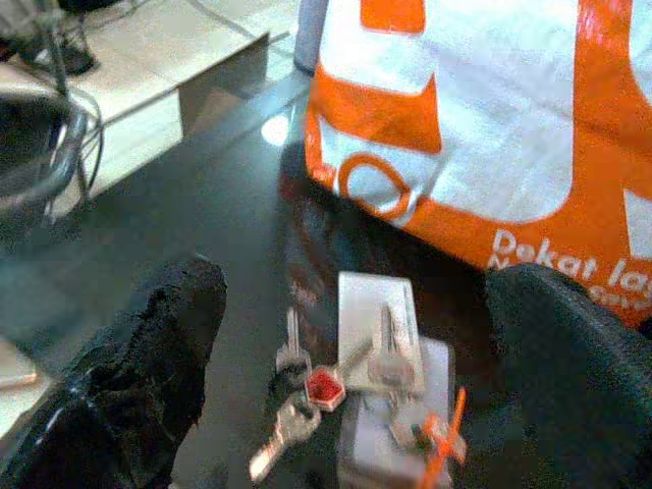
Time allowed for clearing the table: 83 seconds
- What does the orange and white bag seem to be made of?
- Plastic
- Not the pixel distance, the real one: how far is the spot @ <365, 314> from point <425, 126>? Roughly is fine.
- Around 12 cm.
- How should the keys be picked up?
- Grip one key firmly and lift slowly so the others don't snag.
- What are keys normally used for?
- Opening locks
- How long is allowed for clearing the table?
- 83 seconds
